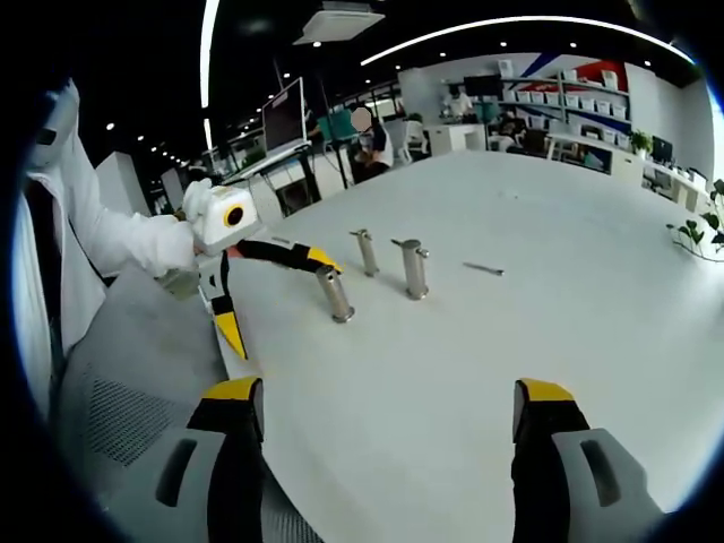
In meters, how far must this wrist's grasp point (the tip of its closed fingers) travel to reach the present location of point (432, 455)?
0.071

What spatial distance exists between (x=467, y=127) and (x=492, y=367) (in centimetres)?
393.1

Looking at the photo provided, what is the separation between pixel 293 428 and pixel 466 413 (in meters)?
0.139

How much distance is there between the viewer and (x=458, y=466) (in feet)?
0.385

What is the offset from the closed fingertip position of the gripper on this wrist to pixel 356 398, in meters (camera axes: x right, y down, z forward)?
(-0.020, 0.038, 0.055)

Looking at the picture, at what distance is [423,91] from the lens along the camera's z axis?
4111mm

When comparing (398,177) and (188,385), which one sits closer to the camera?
(188,385)

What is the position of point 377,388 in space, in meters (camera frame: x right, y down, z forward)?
(0.001, 0.092, 0.185)

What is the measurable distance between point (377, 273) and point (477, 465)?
252mm

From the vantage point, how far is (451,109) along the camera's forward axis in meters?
3.669

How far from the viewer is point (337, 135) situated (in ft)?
5.736

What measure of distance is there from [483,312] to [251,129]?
527.7cm

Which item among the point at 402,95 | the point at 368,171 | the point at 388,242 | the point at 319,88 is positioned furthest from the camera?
the point at 402,95

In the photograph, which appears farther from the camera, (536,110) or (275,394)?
(536,110)

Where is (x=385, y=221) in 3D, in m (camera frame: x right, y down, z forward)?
(0.018, -0.107, 0.451)

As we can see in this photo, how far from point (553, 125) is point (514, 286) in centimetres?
530.7

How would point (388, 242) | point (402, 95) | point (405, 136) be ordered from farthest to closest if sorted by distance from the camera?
point (402, 95) > point (405, 136) > point (388, 242)

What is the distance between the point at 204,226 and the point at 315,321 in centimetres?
16.6

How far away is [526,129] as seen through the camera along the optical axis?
10.102ft

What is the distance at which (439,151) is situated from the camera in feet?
10.174

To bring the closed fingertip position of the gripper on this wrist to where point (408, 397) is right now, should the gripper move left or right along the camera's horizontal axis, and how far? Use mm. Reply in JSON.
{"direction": "right", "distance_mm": 22}

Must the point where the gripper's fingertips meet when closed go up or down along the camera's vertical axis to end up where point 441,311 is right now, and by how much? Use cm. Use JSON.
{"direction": "up", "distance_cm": 2.6}

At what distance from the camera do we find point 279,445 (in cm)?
15.1

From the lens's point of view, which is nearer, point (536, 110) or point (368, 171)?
point (368, 171)

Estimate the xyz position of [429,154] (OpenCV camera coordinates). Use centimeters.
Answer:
(81.4, -187.3, 326.8)

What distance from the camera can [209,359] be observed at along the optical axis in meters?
0.256

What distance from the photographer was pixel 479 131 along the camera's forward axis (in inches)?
122.75
